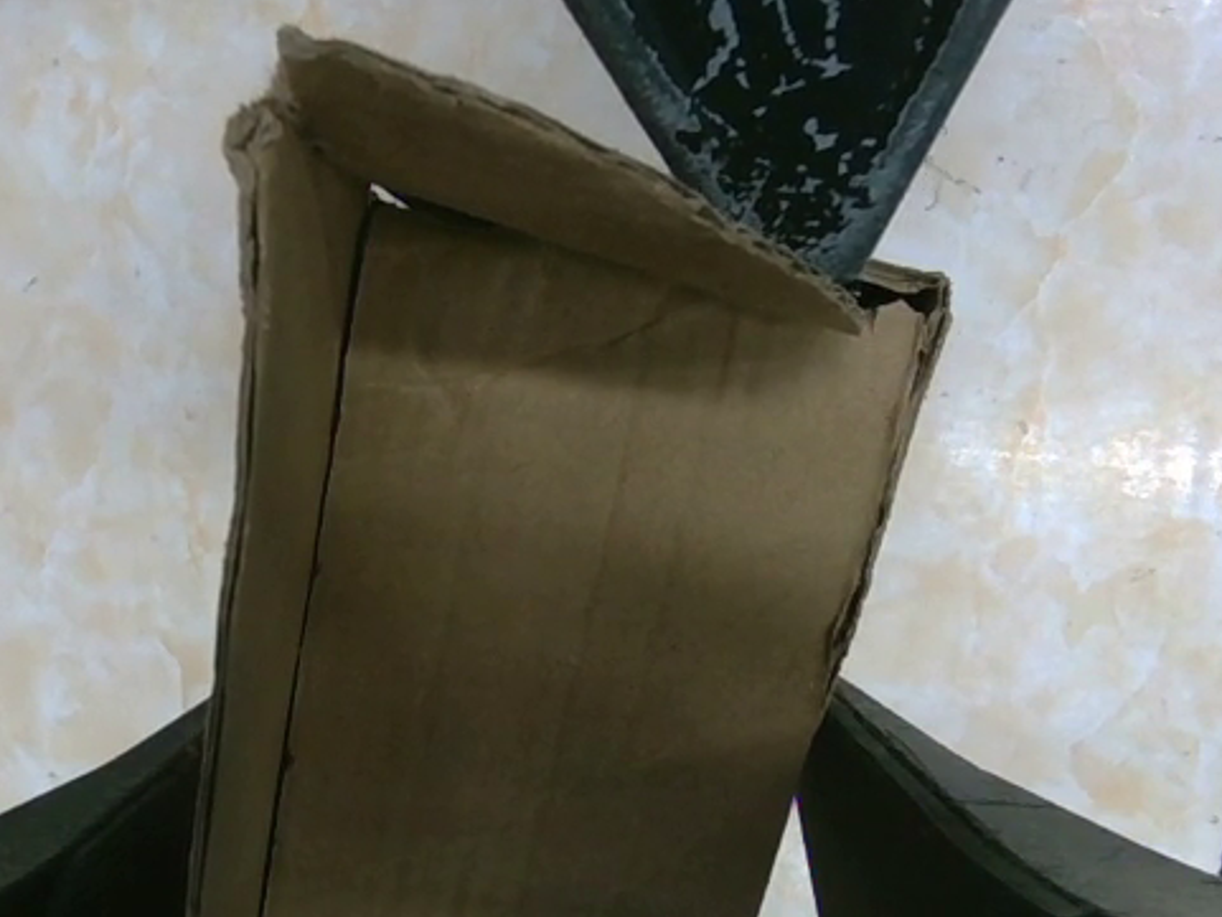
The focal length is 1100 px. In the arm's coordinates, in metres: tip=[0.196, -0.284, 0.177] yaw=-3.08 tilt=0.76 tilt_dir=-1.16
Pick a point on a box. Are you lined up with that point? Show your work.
Box: pixel (583, 407)
Going straight down, the gripper lands at: (536, 701)
Error right in the image ≈ 0.015 m
Error up in the image ≈ 0.040 m
Image right, in the arm's axes = (cos(yaw), sin(yaw)) = (cos(-3.08), sin(-3.08)) = (-0.998, -0.062)
Image up, in the arm's axes = (-sin(yaw), cos(yaw)) = (0.062, -0.998)
Move = error right * image right + error up * image up = 0.015 * (-0.998, -0.062) + 0.040 * (0.062, -0.998) = (-0.012, -0.041) m
Target = tip + move = (0.196, -0.284) + (-0.012, -0.041) = (0.184, -0.325) m
Distance to move = sqrt((-0.012)^2 + (-0.041)^2) = 0.043 m
Lined up (within 0.02 m)? 0.043 >= 0.02, so no
